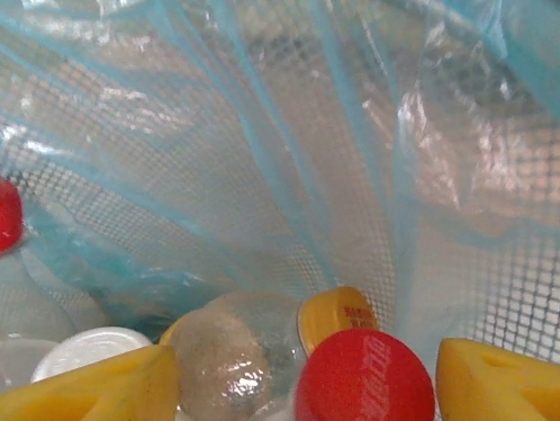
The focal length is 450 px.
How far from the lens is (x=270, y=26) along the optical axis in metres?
0.102

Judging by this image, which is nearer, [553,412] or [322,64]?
[553,412]

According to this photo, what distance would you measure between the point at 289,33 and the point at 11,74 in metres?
0.075

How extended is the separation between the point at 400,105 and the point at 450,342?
53mm

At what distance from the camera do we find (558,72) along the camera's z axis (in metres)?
0.076

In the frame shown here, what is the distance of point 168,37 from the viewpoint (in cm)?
11.0

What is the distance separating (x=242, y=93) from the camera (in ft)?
0.393

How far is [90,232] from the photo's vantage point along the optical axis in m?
0.182

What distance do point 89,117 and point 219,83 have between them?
44 millimetres

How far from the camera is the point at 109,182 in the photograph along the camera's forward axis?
0.527 ft

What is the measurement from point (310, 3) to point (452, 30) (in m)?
0.031

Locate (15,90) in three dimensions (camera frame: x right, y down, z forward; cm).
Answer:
(-7.2, -3.3, 12.2)

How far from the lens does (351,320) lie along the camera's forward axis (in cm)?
15.5

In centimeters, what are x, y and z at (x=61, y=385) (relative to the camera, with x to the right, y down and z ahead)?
(-3.6, 2.9, 7.4)

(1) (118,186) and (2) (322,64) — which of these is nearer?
(2) (322,64)

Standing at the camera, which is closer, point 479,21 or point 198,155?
point 479,21

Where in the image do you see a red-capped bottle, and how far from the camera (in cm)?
(364, 400), 7.9 cm

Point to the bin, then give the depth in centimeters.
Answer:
(127, 169), 15.6 centimeters

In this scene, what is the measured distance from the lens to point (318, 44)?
10.2 centimetres
